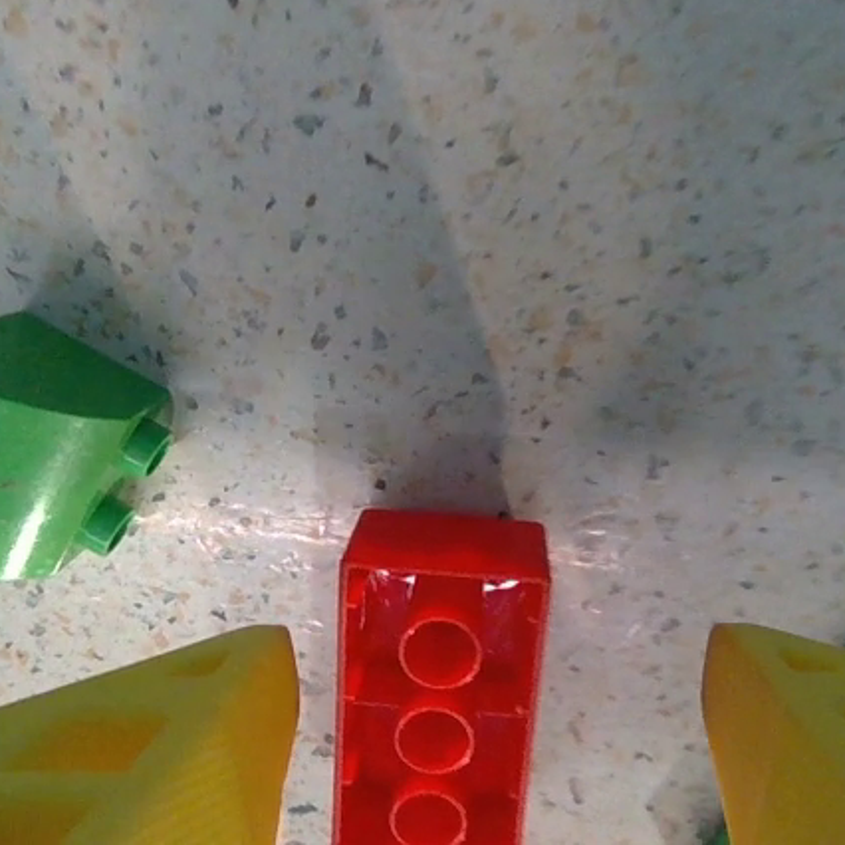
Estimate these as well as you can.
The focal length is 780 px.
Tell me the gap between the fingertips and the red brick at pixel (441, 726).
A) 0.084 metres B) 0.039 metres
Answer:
B) 0.039 metres
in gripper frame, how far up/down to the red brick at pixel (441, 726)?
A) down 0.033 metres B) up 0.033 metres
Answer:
A) down 0.033 metres
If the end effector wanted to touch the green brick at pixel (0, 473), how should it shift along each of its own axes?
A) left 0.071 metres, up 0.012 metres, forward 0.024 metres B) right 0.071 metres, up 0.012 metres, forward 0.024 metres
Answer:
A) left 0.071 metres, up 0.012 metres, forward 0.024 metres
